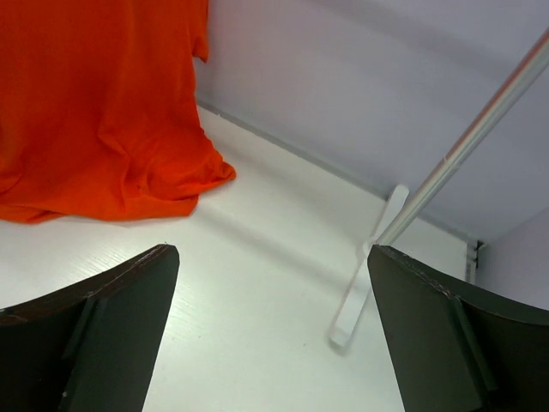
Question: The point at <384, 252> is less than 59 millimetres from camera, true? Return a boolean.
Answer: False

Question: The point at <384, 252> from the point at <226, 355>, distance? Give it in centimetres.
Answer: ~40 centimetres

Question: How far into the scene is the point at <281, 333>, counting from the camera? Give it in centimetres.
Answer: It's roughly 50 centimetres from the lens.

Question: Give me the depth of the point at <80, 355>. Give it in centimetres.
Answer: Its depth is about 8 centimetres.

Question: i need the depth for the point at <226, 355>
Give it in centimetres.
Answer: 47 centimetres from the camera.

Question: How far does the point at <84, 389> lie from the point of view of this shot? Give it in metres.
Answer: Looks like 0.08 metres.

